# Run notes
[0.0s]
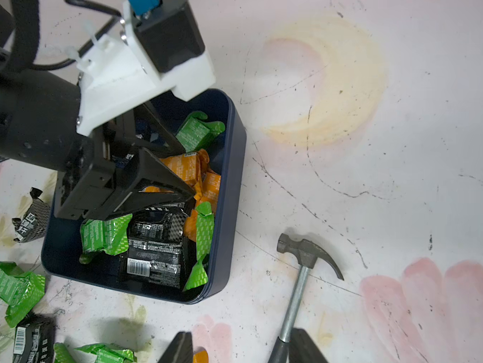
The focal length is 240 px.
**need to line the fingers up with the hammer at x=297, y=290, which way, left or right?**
right

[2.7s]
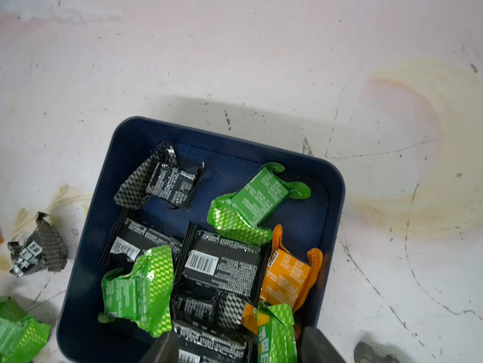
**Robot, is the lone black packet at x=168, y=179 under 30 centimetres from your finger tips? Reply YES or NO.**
YES

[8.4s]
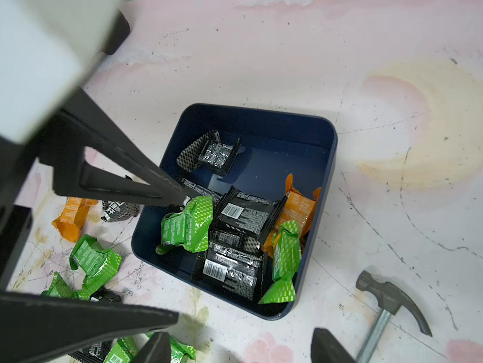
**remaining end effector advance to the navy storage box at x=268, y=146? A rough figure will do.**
25 centimetres

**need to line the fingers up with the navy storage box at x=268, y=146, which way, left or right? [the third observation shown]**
right

